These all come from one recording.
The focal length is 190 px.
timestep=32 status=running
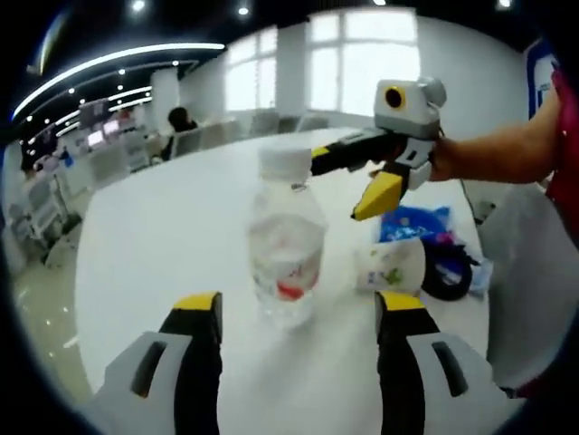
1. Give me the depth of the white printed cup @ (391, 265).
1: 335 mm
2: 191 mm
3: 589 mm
2
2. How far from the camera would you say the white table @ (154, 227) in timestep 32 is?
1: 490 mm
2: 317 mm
2
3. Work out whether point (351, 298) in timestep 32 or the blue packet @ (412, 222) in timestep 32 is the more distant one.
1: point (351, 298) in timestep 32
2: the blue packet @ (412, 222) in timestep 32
2
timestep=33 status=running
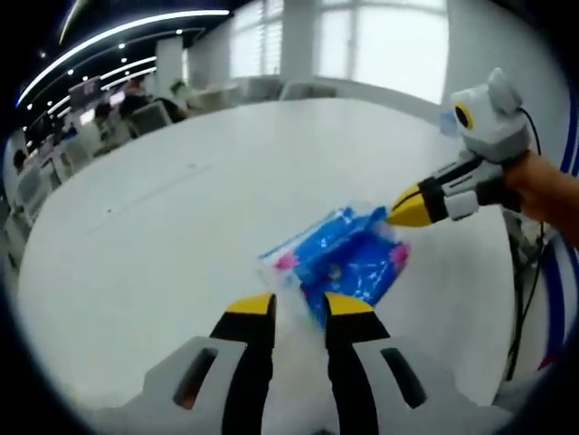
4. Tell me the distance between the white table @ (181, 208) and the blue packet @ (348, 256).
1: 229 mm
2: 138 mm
1
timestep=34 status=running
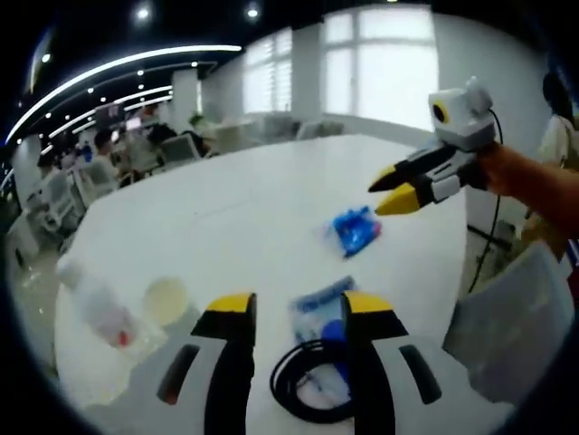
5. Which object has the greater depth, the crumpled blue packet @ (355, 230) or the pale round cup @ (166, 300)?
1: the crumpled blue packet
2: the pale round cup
1
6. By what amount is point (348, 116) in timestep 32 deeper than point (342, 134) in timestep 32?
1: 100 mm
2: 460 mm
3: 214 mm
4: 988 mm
4
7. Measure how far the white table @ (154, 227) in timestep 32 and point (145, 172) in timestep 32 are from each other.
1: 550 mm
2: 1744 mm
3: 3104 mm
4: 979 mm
1
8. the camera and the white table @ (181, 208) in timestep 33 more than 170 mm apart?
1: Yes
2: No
1
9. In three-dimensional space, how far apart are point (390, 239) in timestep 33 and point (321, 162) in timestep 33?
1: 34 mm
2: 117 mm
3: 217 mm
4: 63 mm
3
